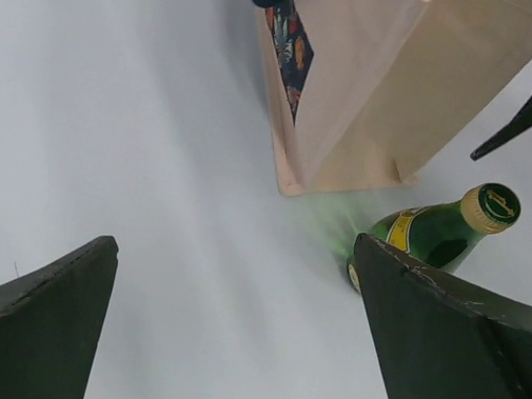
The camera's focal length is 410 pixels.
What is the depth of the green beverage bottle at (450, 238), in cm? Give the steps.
True size ≈ 4.3 cm
Opposite edges: (440, 205), (459, 264)
Apparent size = √((459 - 440)² + (264 - 205)²) = 62 px
Distance from the camera = focal length · true size / apparent size = 410 · 4.3 / 62 = 28.4 cm
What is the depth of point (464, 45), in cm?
26.9
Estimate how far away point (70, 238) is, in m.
0.387
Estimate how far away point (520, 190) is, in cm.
44.3
